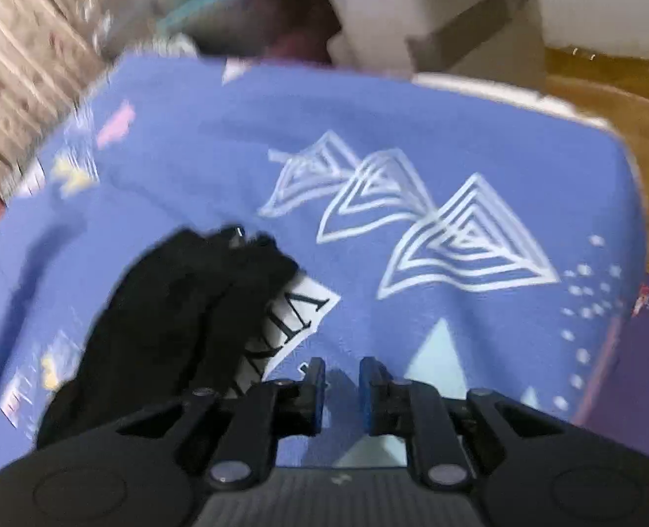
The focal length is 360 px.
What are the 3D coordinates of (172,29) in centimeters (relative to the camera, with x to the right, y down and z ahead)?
(-31.7, -48.7, 60.0)

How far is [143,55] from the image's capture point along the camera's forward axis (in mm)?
595

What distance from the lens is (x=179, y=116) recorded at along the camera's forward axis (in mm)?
468

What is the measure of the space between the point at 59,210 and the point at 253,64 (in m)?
0.388

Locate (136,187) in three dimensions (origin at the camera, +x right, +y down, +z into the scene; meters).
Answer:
(-0.256, -0.105, 0.447)

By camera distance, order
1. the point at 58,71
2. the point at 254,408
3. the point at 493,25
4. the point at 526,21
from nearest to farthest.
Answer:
the point at 254,408, the point at 493,25, the point at 526,21, the point at 58,71

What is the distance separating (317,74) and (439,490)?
387 millimetres

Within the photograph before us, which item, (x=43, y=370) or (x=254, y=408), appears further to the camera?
(x=43, y=370)

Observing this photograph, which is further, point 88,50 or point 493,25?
point 88,50

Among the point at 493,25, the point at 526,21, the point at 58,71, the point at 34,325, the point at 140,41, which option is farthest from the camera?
the point at 58,71

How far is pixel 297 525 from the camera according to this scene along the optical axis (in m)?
0.043

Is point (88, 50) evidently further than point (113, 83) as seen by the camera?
Yes

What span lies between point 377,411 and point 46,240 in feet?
2.030

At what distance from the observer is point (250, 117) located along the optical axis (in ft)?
1.181

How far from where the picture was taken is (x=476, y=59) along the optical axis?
47.9 cm

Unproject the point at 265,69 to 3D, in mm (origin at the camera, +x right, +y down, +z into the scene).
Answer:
(-78, -252, 426)

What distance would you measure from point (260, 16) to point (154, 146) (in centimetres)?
25.4

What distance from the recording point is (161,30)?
2.070 ft

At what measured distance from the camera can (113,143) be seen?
0.521 metres

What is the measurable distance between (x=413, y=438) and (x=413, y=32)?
0.479m

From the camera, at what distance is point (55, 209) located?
48.8 centimetres

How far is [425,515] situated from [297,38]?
0.591m

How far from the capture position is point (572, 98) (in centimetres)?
91.7
